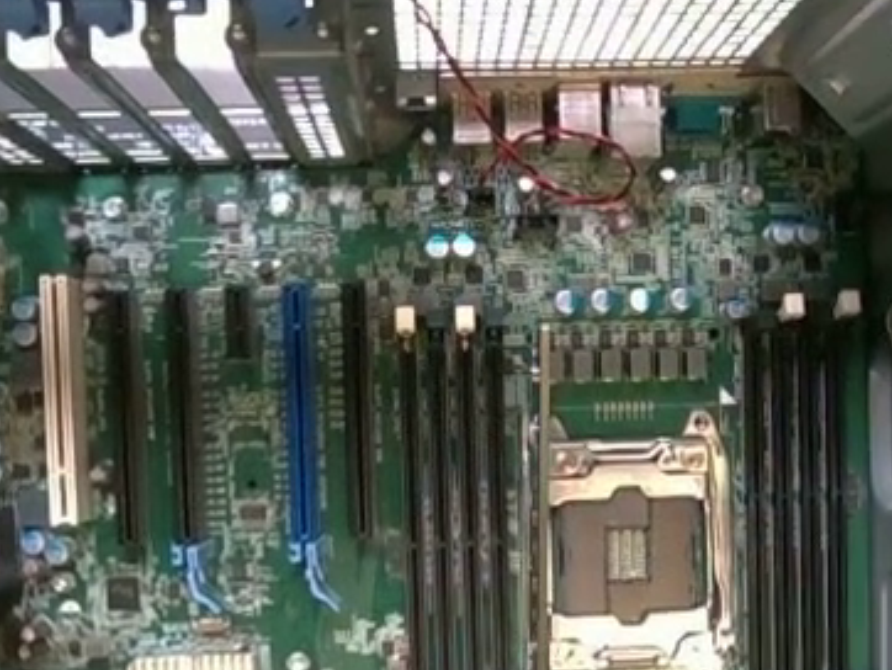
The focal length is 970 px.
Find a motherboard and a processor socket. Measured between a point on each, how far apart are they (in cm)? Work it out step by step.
Motherboard: at (351, 449), depth ≈ 34.1 cm
Processor socket: at (639, 506), depth ≈ 35.3 cm
Difference across the image ≈ 10.5 cm
Depth difference = 35.3 − 34.1 = 1.2 cm
Straight-line distance = √(difference across the image² + depth difference²) = √(10.5² + 1.2²) = 10.6 cm
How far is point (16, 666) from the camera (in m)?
0.345
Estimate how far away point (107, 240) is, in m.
0.344
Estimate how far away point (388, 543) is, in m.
0.352
